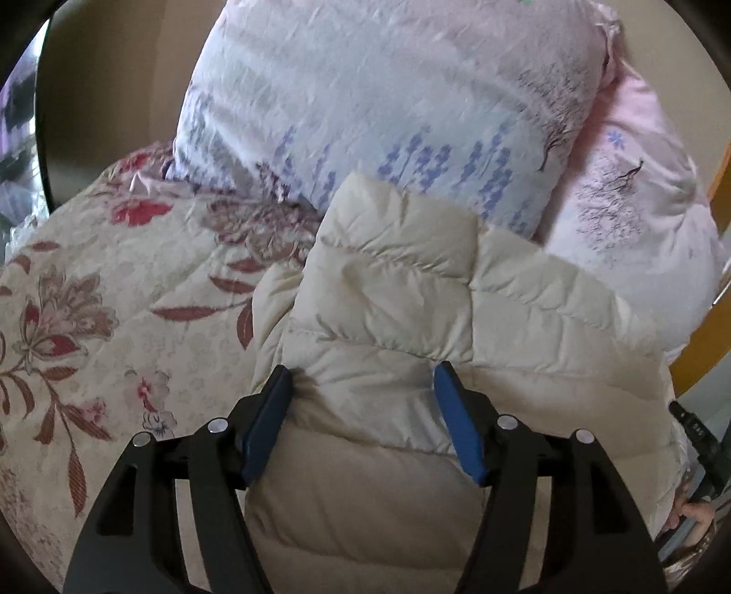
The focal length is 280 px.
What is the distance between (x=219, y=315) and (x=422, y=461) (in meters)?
0.141

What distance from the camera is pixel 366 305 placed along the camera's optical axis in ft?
0.417

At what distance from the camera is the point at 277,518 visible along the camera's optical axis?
0.247ft

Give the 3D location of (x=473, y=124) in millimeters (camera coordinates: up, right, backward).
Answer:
(134, 86, -176)

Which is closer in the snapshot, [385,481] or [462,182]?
[385,481]

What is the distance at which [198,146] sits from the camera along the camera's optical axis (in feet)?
0.663

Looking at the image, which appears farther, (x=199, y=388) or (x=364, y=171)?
(x=364, y=171)

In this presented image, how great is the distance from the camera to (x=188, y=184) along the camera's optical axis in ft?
0.737

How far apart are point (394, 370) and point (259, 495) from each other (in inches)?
2.96

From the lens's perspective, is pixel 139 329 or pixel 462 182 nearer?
pixel 139 329

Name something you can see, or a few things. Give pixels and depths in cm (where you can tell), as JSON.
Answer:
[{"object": "floral bedspread", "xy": [100, 292]}, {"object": "lavender-print pillow", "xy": [389, 105], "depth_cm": 17.6}, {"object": "pink pillow", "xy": [640, 201]}]

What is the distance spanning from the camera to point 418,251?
0.141 meters

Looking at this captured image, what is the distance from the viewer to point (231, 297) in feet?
0.564

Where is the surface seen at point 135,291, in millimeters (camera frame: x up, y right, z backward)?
(3, -156, -146)

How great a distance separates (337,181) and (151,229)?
0.546 ft

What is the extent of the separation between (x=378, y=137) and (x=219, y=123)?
0.140 m

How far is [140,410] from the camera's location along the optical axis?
0.104m

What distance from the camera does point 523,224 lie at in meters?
0.225
